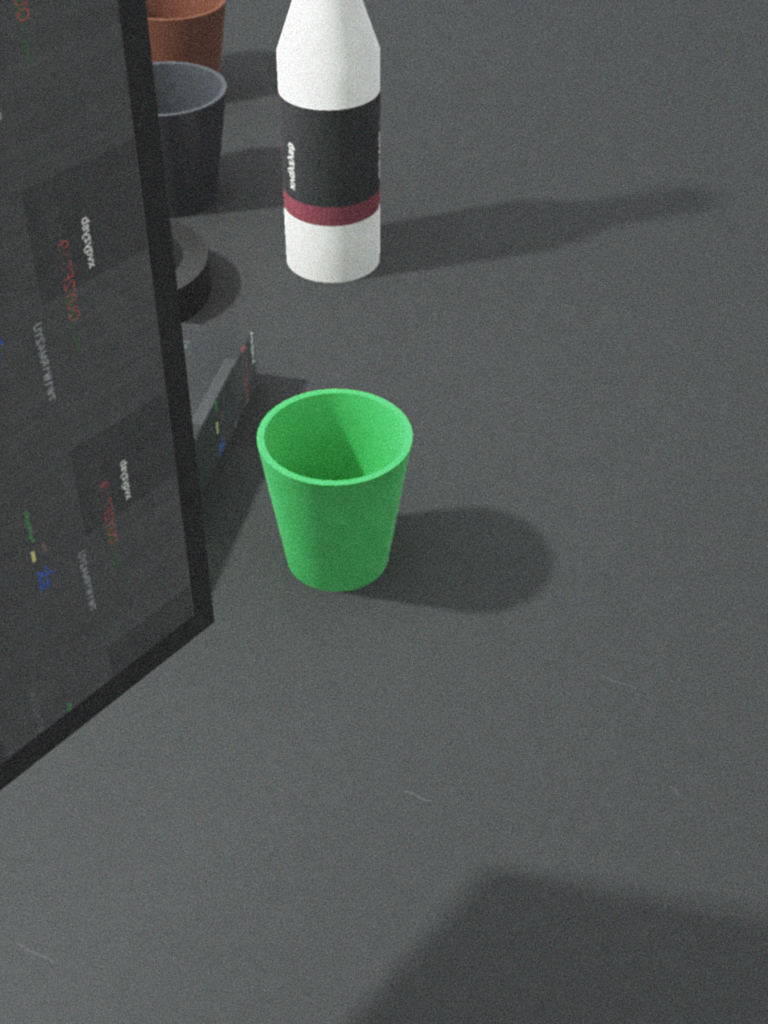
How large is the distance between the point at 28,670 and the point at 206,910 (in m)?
0.16

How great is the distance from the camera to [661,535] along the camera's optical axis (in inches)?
26.93

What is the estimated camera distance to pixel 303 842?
0.55 meters

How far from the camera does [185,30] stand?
994 mm

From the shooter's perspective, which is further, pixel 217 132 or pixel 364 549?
pixel 217 132

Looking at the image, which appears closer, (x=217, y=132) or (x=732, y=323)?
(x=732, y=323)

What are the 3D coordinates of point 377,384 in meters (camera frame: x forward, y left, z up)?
(0.779, 0.004, 0.073)

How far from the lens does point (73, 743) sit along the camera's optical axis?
58.3 centimetres

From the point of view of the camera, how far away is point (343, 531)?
0.62 meters

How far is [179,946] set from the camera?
511mm

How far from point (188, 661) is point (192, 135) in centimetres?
40.5

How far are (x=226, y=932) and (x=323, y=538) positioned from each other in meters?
0.18

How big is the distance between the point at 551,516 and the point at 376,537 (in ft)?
0.35

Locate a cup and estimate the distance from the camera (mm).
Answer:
(342,513), 610 mm

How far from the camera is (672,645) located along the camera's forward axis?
62.8 cm

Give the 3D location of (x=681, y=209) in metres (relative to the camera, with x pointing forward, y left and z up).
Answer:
(0.933, -0.203, 0.207)

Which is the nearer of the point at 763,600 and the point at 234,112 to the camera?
the point at 763,600

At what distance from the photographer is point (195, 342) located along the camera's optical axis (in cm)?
74.5
